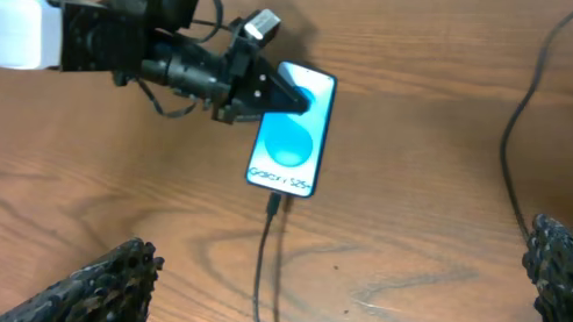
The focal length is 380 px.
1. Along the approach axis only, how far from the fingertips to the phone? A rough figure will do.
about 322 mm
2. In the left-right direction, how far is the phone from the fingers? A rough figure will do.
left: 42 mm
